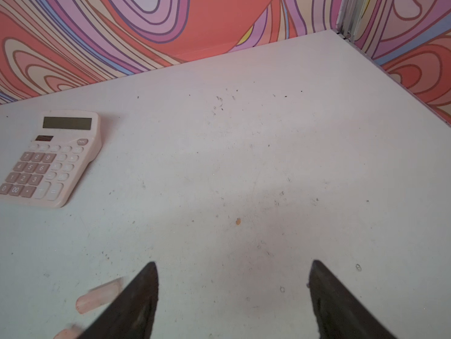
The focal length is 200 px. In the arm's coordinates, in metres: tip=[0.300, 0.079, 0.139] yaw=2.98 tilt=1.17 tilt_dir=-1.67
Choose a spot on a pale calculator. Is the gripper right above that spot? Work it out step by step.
Pale calculator: pixel (44, 175)
Going straight down, the gripper lands at: (247, 306)
Error right in the picture ≈ -0.283 m
Error up in the picture ≈ 0.150 m
Picture right, in the arm's axes = (cos(yaw), sin(yaw)) = (cos(2.98), sin(2.98)) = (-0.987, 0.161)
Picture up, in the arm's axes = (-sin(yaw), cos(yaw)) = (-0.161, -0.987)
Move = error right × picture right + error up × picture up = -0.283 × (-0.987, 0.161) + 0.150 × (-0.161, -0.987) = (0.255, -0.194) m
Goal = tip + move = (0.300, 0.079) + (0.255, -0.194) = (0.555, -0.115) m
Distance to move = √(0.255² + (-0.194)²) = 0.320 m
Lined up (within 0.02 m)? 0.320 ≥ 0.02, so no
